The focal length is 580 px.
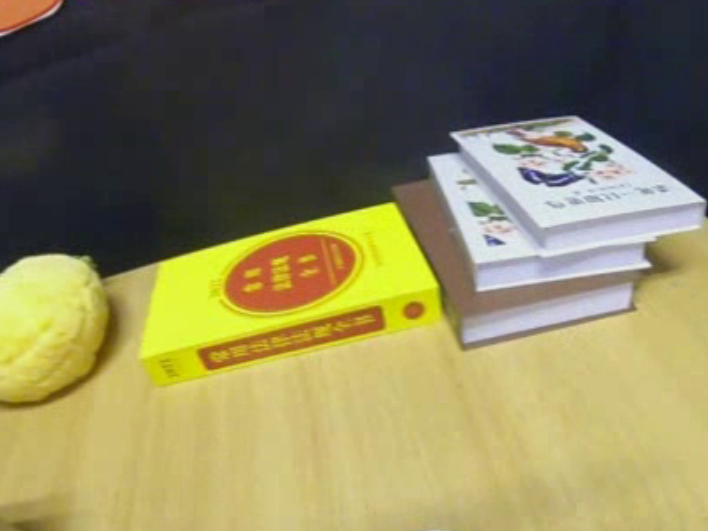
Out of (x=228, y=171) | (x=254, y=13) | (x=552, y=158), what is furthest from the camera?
(x=228, y=171)

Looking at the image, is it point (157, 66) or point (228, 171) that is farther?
point (228, 171)

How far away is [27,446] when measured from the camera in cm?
44.9

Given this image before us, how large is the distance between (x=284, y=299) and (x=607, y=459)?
0.988 ft

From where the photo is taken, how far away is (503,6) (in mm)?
642

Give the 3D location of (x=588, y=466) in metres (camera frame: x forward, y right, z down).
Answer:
(0.332, 0.153, 0.139)

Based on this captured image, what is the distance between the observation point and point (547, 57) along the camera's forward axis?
67.8 centimetres

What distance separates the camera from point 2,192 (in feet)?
2.370

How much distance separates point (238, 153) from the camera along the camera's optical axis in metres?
0.732

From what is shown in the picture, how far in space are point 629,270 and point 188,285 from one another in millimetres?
403

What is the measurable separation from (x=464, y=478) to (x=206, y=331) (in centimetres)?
25.8

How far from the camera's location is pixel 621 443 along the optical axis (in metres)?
0.342

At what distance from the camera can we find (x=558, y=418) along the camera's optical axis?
374mm

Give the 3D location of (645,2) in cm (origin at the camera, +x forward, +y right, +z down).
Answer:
(62.5, 37.7, -41.8)

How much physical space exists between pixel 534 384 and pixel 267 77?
1.685 feet

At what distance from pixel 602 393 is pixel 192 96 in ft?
1.942

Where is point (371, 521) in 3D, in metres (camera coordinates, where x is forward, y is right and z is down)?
(0.326, 0.013, 0.178)

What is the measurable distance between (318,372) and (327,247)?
157mm

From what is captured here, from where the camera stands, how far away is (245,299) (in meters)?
0.515

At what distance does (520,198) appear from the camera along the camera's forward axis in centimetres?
46.6

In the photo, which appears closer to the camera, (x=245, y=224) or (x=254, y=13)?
(x=254, y=13)

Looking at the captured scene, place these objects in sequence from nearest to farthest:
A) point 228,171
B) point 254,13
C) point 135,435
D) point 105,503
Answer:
1. point 105,503
2. point 135,435
3. point 254,13
4. point 228,171
